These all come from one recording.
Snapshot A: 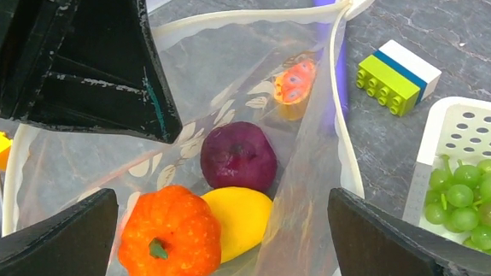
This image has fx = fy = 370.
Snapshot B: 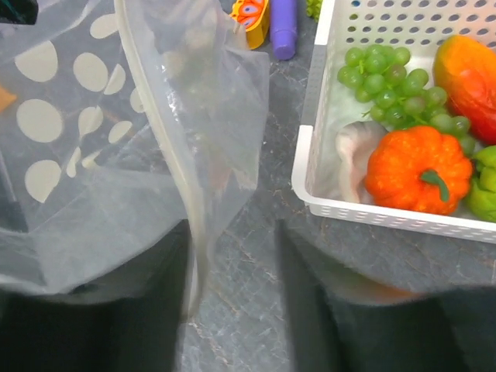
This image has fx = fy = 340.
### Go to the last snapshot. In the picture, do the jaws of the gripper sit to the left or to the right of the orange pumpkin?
left

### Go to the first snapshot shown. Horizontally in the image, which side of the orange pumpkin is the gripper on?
right

